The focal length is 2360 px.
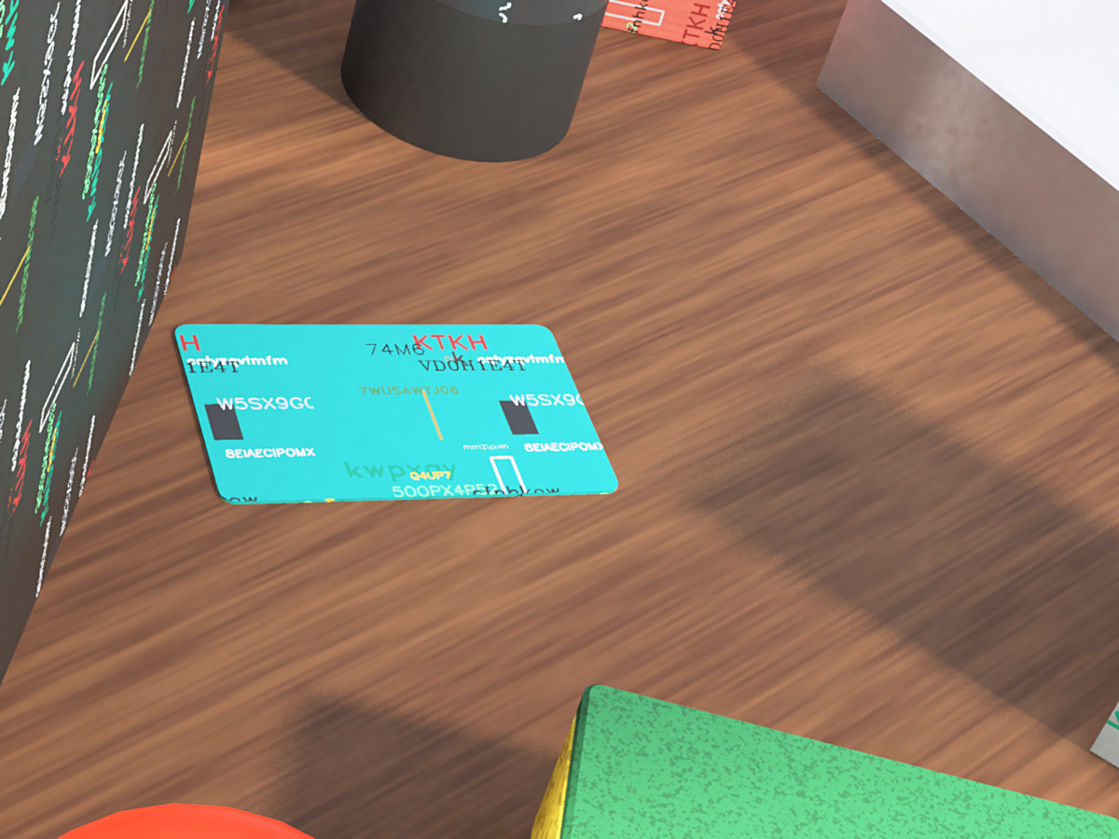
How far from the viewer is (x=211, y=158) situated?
1.802 feet

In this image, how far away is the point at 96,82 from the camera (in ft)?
1.116

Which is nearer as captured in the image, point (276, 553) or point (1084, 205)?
point (276, 553)

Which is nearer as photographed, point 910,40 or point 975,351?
point 975,351

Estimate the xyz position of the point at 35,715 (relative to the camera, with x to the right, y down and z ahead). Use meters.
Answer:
(-0.092, 0.052, 0.412)

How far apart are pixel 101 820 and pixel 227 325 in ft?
0.623

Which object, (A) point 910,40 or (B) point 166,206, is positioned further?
(A) point 910,40

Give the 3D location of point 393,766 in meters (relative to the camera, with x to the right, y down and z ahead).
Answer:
(-0.030, 0.063, 0.424)

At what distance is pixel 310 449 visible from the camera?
481 millimetres

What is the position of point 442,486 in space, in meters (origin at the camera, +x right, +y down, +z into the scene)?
(-0.024, 0.014, 0.482)

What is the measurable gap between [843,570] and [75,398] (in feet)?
0.563

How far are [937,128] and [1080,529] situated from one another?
0.444ft

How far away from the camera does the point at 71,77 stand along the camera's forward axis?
31.8 cm

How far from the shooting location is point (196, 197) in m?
0.537

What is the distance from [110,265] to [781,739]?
0.141 meters

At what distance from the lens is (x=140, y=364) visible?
48.8 cm

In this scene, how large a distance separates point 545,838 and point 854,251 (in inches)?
9.27

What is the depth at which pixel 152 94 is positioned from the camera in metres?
0.402

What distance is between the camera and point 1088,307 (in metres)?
0.591

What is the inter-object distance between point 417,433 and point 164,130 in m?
0.094

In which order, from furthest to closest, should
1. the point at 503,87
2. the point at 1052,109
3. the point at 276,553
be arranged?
the point at 1052,109 > the point at 503,87 > the point at 276,553

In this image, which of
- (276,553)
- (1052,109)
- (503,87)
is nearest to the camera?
(276,553)

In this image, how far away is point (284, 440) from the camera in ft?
1.578
